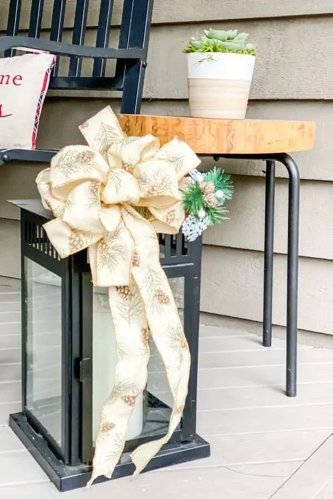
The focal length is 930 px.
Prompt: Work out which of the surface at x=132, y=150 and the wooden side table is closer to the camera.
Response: The surface at x=132, y=150

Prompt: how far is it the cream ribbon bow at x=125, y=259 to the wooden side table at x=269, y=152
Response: About 1.4 ft

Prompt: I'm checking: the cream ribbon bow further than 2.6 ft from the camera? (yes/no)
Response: Yes

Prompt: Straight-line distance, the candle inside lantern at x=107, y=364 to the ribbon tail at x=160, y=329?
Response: About 0.4 ft

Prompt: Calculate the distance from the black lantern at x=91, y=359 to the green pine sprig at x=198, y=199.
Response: About 1.0 ft

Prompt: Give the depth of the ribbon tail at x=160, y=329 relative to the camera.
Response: About 4.5 ft

